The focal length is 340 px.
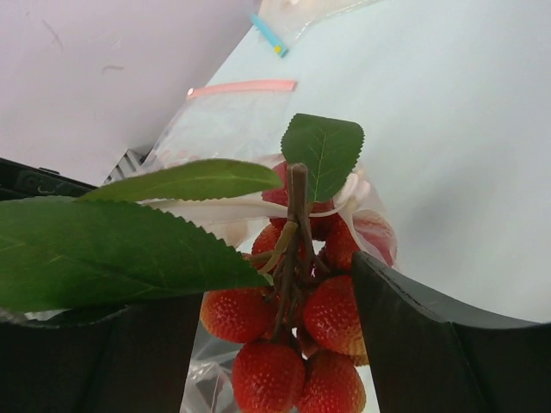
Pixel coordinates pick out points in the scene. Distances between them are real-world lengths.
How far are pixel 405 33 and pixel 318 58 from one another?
0.370 ft

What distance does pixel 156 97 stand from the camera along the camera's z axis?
0.589 metres

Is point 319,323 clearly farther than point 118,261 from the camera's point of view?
Yes

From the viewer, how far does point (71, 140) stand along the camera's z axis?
1.928ft

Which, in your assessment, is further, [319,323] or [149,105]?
[149,105]

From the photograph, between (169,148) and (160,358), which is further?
(169,148)

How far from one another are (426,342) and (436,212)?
26.6 centimetres

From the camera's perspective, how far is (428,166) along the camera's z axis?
33.1cm

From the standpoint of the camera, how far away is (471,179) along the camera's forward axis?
0.307 m

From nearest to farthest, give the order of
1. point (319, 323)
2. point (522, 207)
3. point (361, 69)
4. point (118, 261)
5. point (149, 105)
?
point (118, 261)
point (319, 323)
point (522, 207)
point (361, 69)
point (149, 105)

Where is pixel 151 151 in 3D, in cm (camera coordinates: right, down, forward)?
(-22.3, -8.5, 58.1)

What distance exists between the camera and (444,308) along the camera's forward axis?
80 millimetres

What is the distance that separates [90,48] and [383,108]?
448 mm

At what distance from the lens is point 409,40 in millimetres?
381

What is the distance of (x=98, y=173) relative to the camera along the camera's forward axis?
2.118ft

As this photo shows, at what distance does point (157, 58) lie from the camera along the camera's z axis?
1.818ft

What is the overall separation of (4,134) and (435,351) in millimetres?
694

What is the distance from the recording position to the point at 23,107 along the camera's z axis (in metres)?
0.536

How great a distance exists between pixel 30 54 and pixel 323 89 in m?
0.441

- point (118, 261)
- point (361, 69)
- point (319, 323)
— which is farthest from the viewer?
point (361, 69)

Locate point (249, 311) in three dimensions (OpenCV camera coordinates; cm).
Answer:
(-1.4, 5.2, 15.5)

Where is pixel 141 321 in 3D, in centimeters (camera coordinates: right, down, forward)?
(-3.5, 3.1, 8.3)

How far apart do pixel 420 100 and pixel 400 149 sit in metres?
0.057
